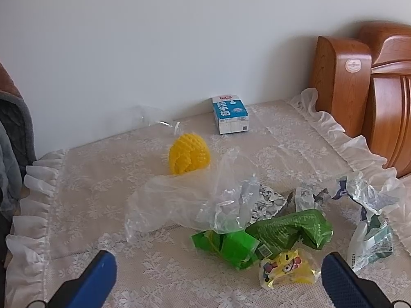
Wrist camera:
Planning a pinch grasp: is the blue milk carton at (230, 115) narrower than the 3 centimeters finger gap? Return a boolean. false
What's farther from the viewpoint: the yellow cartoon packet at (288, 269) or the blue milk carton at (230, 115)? the blue milk carton
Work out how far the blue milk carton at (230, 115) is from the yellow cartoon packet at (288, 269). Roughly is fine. approximately 0.34 meters
